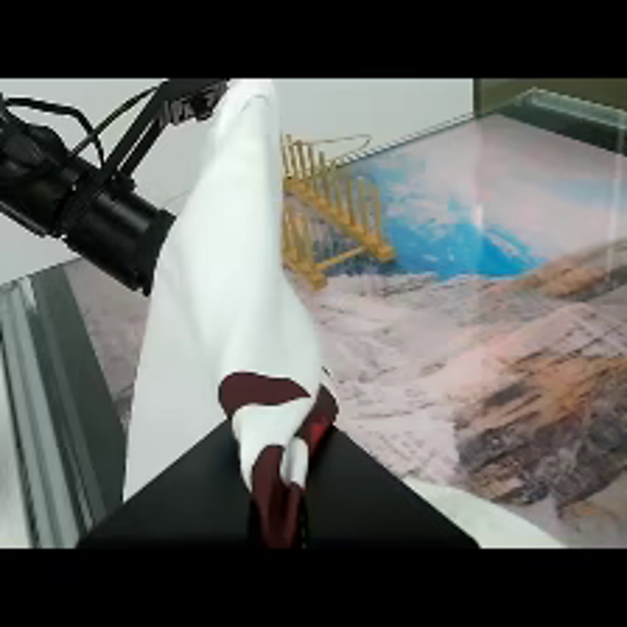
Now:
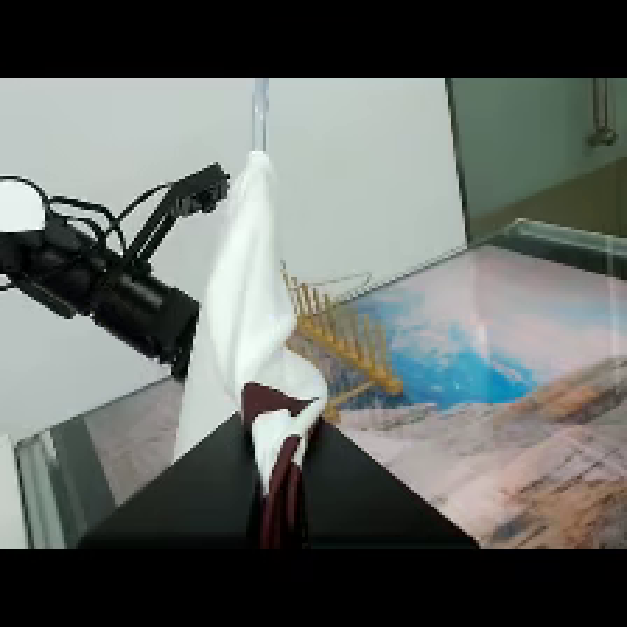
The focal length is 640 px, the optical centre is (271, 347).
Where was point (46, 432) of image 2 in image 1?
[25, 279]
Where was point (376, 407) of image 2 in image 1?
[371, 273]
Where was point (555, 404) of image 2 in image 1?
[559, 281]
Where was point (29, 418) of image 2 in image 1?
[11, 264]
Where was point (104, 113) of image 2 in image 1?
out of view
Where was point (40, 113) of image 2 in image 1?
out of view
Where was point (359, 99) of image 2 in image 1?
out of view
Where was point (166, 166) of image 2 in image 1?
out of view
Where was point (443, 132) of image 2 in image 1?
out of view
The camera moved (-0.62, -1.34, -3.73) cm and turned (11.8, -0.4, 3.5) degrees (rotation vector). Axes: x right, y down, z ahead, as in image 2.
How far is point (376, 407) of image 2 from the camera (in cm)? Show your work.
In image 1: (371, 273)
Lens distortion: small
With the camera's turn undone = (371, 273) rotated by (-11.8, 0.4, -3.5) degrees = (375, 399)
Parallax in y = 399 − 407 = -8 px, too small to triangulate
Estimated depth ≈ 89.5 cm
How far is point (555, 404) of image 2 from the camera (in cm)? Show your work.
In image 1: (559, 281)
Lens distortion: small
With the camera's turn undone = (559, 281) rotated by (-11.8, 0.4, -3.5) degrees = (563, 396)
Parallax in x = 563 − 555 = 8 px, too small to triangulate
Estimated depth ≈ 80.1 cm
